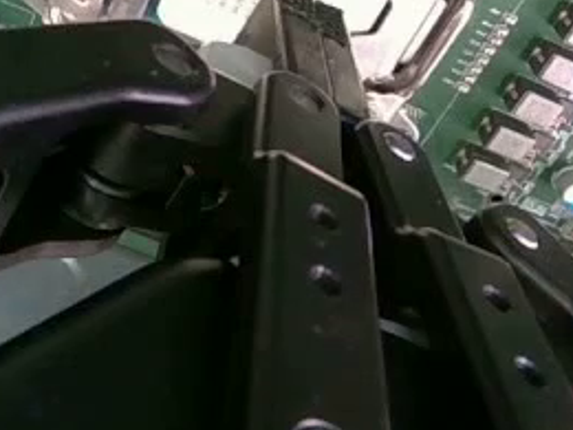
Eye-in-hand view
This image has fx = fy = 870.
From where the camera is, is the point at 245,287 the more distant one compared to the point at 479,177? (Y/N)
N.
How far is the point at 382,104 from me, looking through this camera?
20.0 centimetres.
Estimate, in the real 3D scene, the distance from the point at 338,184 to the point at 430,309.
1.8 centimetres.
Which of the point at 430,309 or the point at 5,422 is the shorter distance from the camera?
The point at 5,422.
